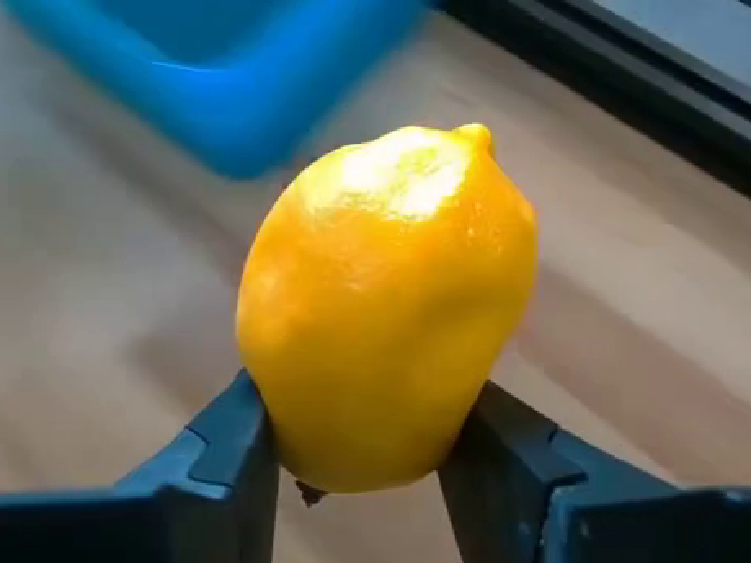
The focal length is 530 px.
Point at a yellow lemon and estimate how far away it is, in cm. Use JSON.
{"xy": [389, 302], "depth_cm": 7.2}
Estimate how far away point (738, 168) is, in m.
0.180
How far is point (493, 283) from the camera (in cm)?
7.4
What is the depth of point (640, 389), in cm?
16.4
